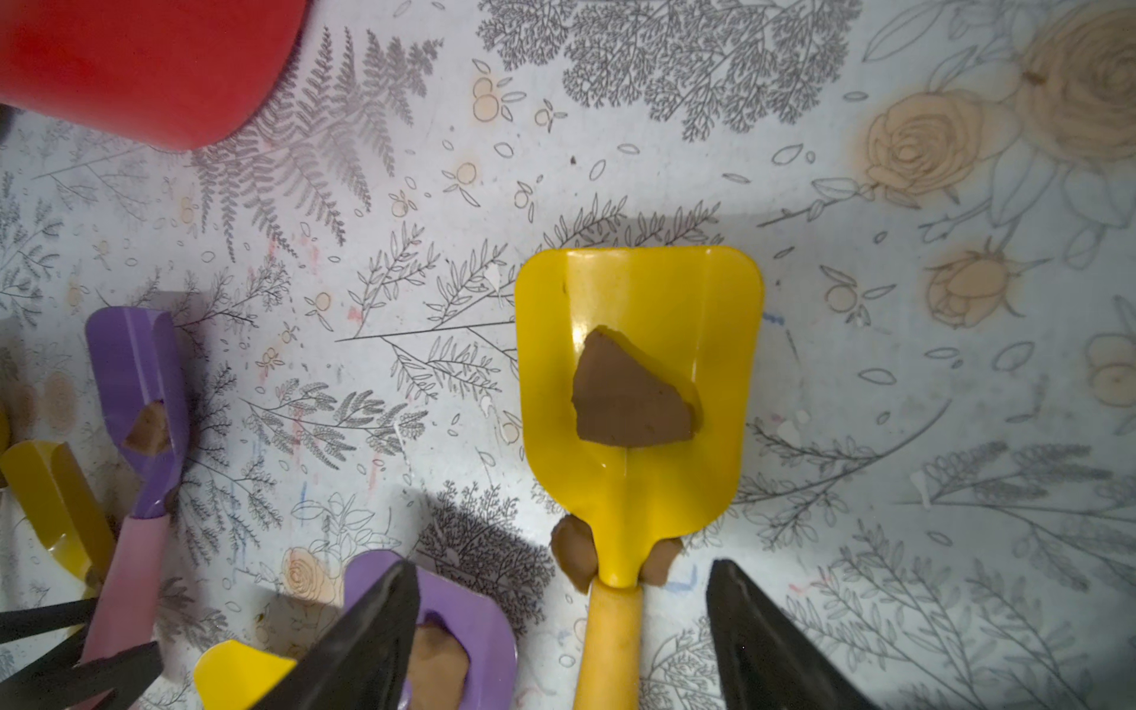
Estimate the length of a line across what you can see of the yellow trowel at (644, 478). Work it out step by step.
Actual size ≈ 6.4 cm
Opposite edges: (539, 481), (738, 476)
Apparent size = √((738 - 539)² + (481 - 476)²) = 199 px
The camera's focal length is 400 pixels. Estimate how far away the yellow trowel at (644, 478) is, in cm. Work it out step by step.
Depth = focal length × actual size / apparent size = 400 × 6.4 / 199 = 12.9 cm
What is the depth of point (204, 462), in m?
0.212
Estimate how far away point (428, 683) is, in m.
0.150
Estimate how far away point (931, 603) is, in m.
0.114
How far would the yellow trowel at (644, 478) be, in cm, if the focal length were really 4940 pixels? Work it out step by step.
Depth = focal length × actual size / apparent size = 4940 × 6.4 / 199 = 158.9 cm
